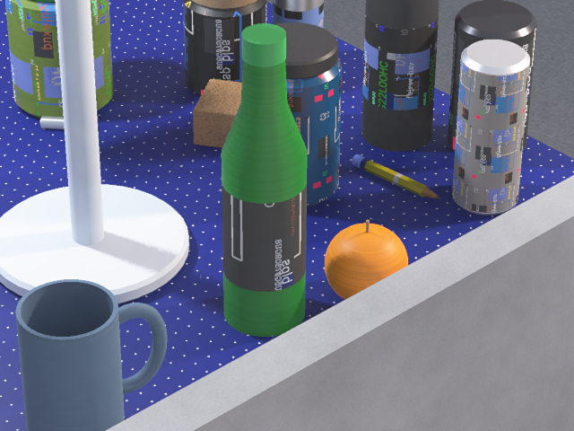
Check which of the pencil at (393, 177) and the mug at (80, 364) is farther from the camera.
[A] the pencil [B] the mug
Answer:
A
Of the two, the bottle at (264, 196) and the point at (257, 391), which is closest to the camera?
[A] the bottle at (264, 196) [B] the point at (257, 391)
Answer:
B
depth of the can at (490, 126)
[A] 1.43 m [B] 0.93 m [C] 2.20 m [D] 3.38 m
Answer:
A
